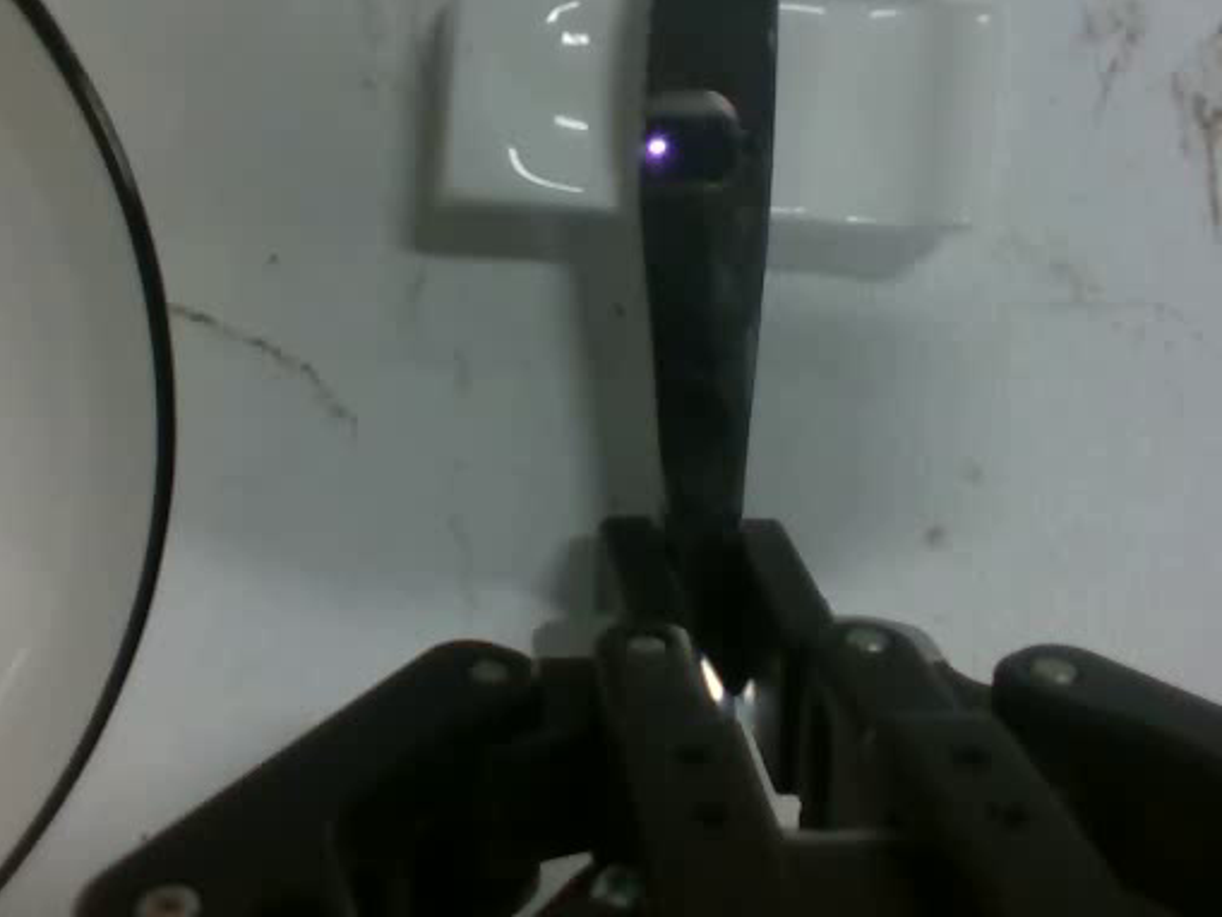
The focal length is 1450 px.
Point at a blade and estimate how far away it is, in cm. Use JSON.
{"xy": [707, 150], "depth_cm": 16.7}
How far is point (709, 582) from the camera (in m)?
0.172
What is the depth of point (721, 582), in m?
0.172
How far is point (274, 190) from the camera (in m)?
0.203
